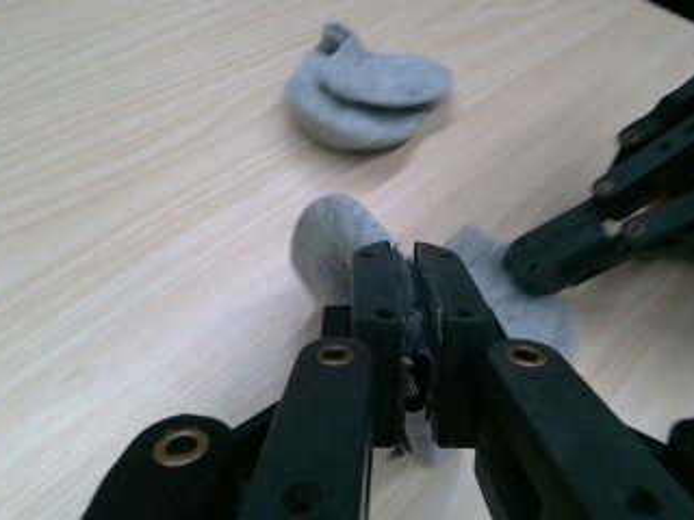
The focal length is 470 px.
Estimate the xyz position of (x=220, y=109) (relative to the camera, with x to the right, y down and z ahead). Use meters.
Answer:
(-0.066, -0.079, 0.249)

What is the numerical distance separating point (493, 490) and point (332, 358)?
32 mm

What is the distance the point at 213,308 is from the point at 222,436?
12.4 cm

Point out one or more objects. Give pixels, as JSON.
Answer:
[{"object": "sock", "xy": [330, 243]}]

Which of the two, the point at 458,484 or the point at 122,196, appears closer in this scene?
the point at 458,484

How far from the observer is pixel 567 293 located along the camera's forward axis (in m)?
0.201

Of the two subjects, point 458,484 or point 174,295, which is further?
point 174,295

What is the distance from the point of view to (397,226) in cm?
21.4

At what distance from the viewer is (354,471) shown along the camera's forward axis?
51mm

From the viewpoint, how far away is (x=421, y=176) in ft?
0.769

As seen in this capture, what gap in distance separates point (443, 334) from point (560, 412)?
2.2cm

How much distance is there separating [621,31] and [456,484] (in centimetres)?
36.5

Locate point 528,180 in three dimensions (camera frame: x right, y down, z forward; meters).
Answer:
(0.094, -0.041, 0.241)

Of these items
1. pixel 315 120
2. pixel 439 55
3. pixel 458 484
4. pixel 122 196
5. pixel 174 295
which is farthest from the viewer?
pixel 439 55

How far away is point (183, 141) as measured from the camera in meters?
0.233

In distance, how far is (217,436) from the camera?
0.061 meters

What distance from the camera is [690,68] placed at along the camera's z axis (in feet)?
1.079

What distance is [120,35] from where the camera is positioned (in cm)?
28.1
